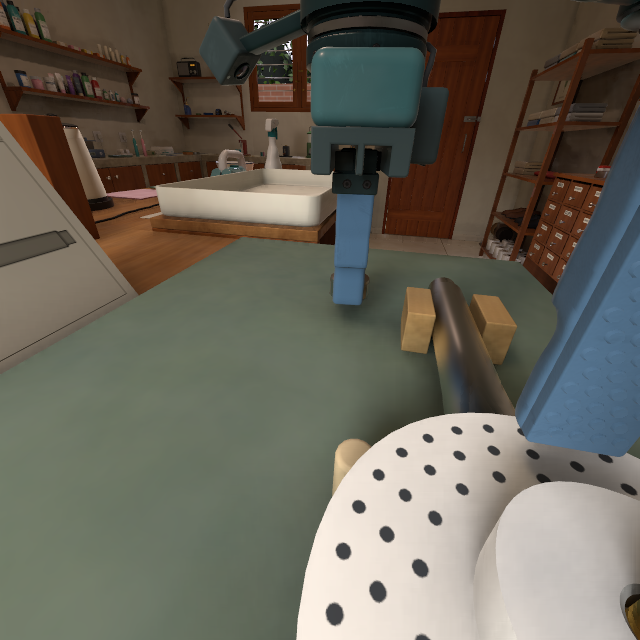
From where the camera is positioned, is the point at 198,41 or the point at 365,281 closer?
the point at 365,281

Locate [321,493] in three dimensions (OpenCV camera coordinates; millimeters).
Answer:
(1, 65, 114)

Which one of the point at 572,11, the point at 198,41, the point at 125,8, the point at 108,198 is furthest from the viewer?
the point at 198,41

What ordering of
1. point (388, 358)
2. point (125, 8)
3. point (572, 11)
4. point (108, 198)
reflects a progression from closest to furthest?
point (388, 358) < point (108, 198) < point (572, 11) < point (125, 8)

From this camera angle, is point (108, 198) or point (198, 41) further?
point (198, 41)

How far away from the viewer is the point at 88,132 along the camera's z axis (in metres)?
2.72

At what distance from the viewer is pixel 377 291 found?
0.27 meters

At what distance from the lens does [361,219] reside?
180 millimetres

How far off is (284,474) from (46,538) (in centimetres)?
7.9

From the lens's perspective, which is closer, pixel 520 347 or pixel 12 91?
pixel 520 347

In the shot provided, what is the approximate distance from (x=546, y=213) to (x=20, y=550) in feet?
8.71

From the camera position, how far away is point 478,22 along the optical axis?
9.276 ft

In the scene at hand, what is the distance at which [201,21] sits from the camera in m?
3.29

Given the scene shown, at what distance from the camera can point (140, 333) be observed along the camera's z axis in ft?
0.67

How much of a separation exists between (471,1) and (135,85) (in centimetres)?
332.7

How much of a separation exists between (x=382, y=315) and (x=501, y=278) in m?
0.16

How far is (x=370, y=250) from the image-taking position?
1.246ft

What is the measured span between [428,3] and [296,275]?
0.673 ft

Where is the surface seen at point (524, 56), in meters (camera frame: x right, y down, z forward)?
(1.924, -2.480, 2.867)

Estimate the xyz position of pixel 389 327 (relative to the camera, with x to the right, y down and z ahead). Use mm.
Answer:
(50, 5, 220)

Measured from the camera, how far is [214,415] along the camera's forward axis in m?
0.14

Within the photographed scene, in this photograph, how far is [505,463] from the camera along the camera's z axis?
0.273 ft

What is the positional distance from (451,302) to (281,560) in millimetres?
163
